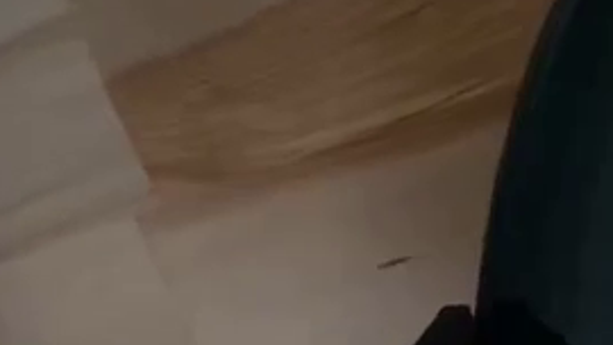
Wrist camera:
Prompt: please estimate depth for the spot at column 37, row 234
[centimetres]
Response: 13.5 centimetres

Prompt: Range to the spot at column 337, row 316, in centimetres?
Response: 12.8 centimetres

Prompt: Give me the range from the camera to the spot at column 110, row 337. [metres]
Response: 0.137 metres

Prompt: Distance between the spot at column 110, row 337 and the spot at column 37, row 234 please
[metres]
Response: 0.022 metres

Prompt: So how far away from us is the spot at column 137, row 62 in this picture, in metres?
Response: 0.123 metres

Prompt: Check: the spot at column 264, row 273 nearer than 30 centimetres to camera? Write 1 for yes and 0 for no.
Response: 1

